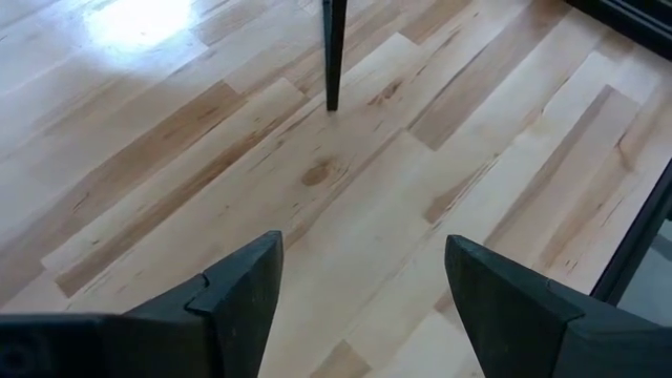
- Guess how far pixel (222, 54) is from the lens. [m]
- It's roughly 0.378 m from the lens.
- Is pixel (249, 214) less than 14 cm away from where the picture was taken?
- Nope.
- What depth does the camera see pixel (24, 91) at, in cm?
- Its depth is about 34.6 cm.
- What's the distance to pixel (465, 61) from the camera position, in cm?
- Roughly 39.2 cm.
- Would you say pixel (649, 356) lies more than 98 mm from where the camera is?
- Nope.
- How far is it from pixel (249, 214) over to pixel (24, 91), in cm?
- roughly 27.5 cm
